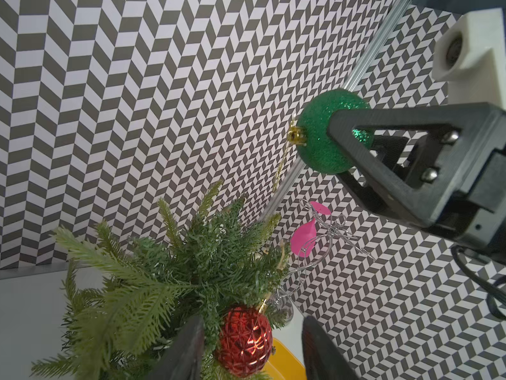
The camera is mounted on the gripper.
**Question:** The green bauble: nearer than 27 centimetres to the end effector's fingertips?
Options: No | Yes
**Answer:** Yes

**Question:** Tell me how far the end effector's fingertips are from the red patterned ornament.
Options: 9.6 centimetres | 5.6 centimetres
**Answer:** 9.6 centimetres

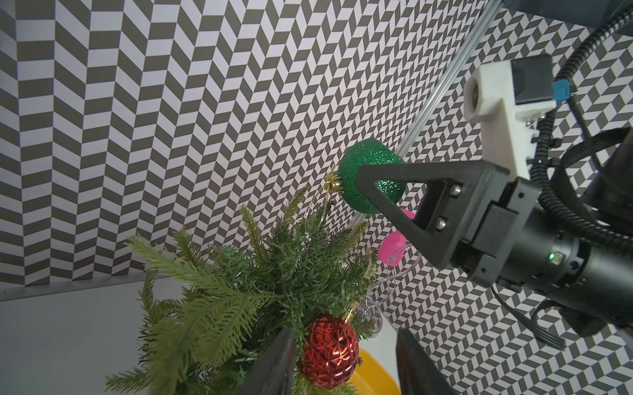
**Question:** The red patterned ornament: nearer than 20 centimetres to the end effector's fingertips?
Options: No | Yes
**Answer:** Yes

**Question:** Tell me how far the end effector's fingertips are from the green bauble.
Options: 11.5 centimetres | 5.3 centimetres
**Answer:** 11.5 centimetres

